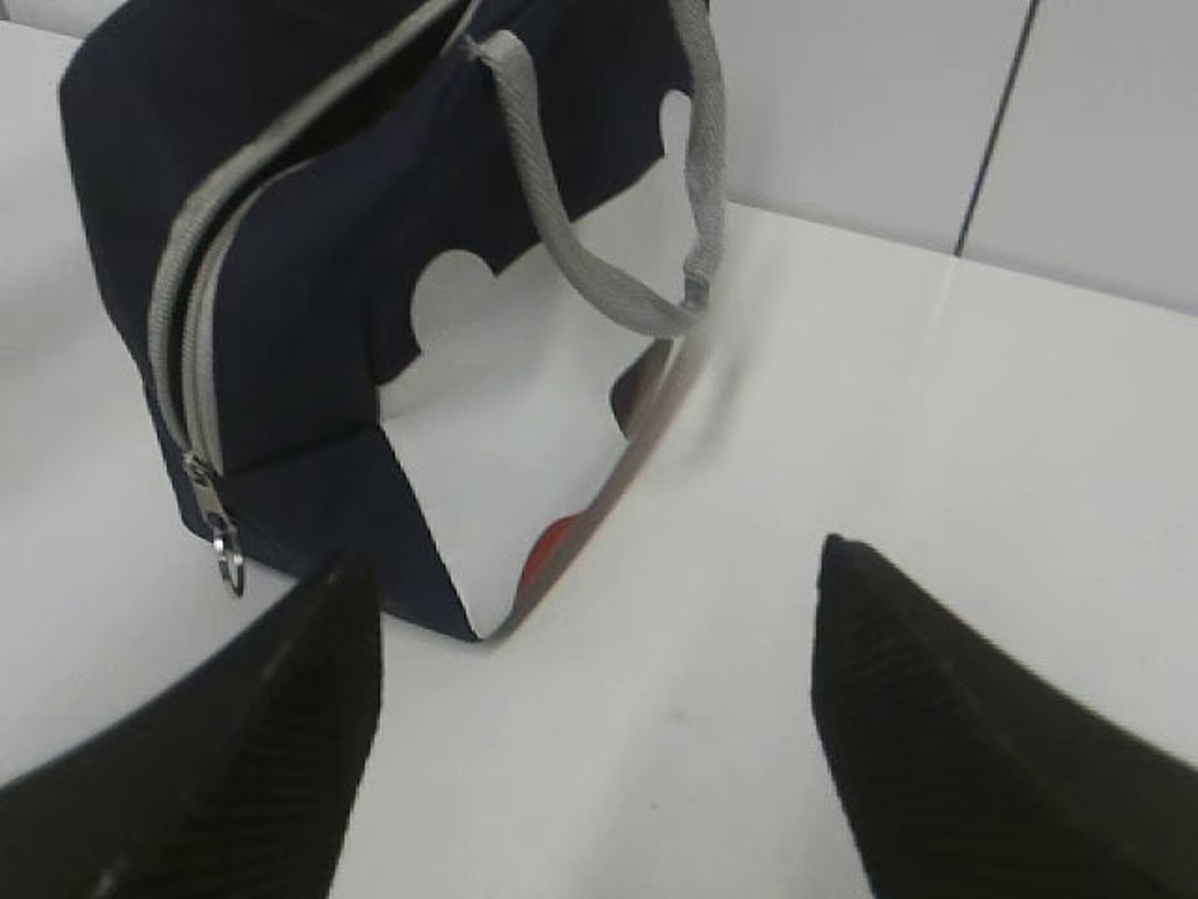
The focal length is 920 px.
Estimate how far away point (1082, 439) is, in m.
0.419
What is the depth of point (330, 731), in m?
0.100
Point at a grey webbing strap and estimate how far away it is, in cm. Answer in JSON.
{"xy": [605, 285], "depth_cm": 30.1}
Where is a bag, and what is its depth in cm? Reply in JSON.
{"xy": [285, 160], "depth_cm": 26.0}
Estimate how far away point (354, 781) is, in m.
0.109
